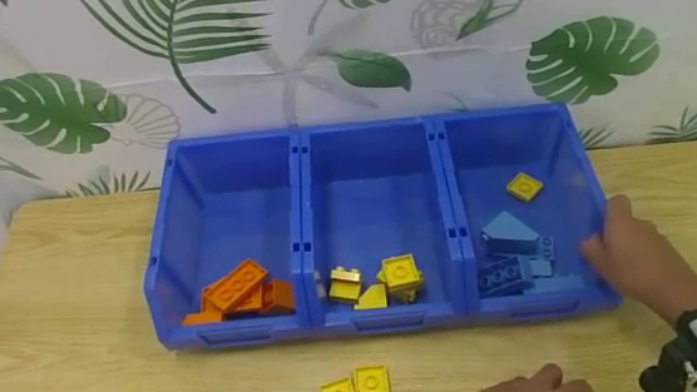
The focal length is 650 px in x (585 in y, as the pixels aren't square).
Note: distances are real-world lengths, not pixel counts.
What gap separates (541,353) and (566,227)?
15.4 centimetres

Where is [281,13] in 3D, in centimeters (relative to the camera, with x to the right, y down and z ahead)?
(-6.4, -19.3, 60.5)

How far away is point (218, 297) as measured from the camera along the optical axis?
706 millimetres

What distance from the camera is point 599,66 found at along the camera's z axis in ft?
2.301

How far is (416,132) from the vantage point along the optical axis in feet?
2.602

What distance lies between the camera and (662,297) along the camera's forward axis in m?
0.537

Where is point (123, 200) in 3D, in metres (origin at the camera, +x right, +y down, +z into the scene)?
(-0.291, 0.004, 0.852)

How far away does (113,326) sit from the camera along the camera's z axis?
74.7 cm

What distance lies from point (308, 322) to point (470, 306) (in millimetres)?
159

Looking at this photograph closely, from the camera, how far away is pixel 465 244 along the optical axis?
24.91 inches

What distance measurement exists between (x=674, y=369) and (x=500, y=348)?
190mm

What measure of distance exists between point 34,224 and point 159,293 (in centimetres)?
28.5

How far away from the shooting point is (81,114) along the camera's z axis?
0.717m

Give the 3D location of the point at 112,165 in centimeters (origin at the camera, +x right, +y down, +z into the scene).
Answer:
(-29.0, -4.3, 80.4)

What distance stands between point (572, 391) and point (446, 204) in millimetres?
215

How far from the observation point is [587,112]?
0.769 metres

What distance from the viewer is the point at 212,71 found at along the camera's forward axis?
675 millimetres

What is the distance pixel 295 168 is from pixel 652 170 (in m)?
0.441
